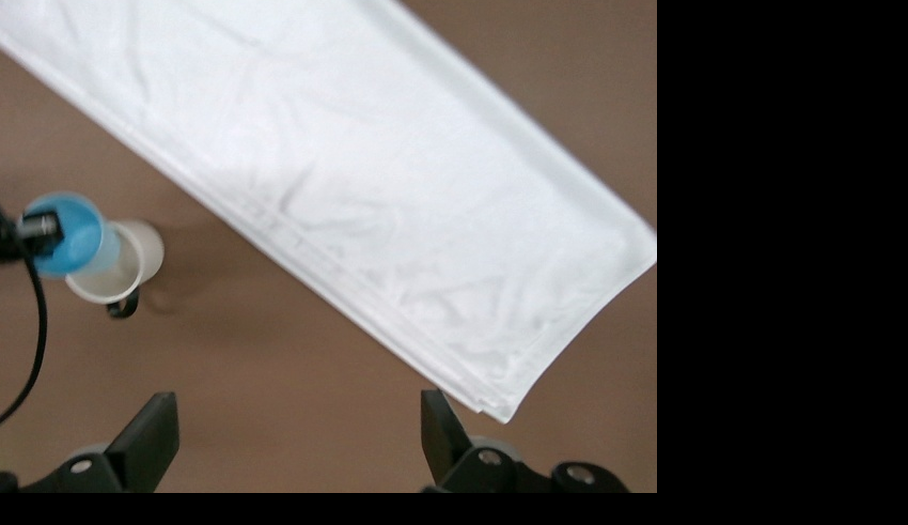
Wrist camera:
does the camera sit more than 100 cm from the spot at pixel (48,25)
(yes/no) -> no
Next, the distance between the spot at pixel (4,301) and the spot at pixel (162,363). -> 22.2 cm
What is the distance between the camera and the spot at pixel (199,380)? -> 56.0 cm
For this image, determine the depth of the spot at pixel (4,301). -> 54.1 cm
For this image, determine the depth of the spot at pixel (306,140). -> 51.8 cm
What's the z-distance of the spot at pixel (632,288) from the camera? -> 56.2 cm
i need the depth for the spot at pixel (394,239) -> 53.8 cm
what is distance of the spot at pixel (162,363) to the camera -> 55.6 cm
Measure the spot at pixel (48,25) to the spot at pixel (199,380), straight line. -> 48.3 cm
